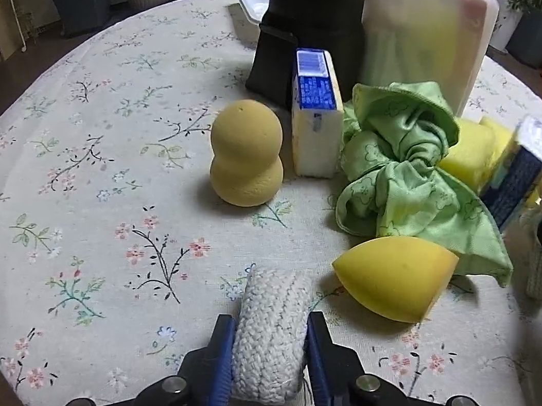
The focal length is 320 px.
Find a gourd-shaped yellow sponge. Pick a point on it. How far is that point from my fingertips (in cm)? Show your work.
Where the fingertips would meet: pixel (268, 325), depth ~ 13.1 cm
Gourd-shaped yellow sponge: pixel (246, 133), depth ~ 13.6 cm
Forward = object depth - fingertip depth = 13.6 - 13.1 = 0.5 cm
Right of the fingertips ~ -1.0 cm
Down from the fingertips ~ -8.3 cm
Distance = sqrt(forward**2 + right**2 + down**2) = sqrt(0.5**2 + (-1.0)**2 + (-8.3)**2) = 8.4 cm
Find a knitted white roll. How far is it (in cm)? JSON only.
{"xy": [266, 356], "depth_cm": 10.3}
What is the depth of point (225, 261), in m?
0.157
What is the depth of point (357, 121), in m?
0.158
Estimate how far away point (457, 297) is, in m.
0.151
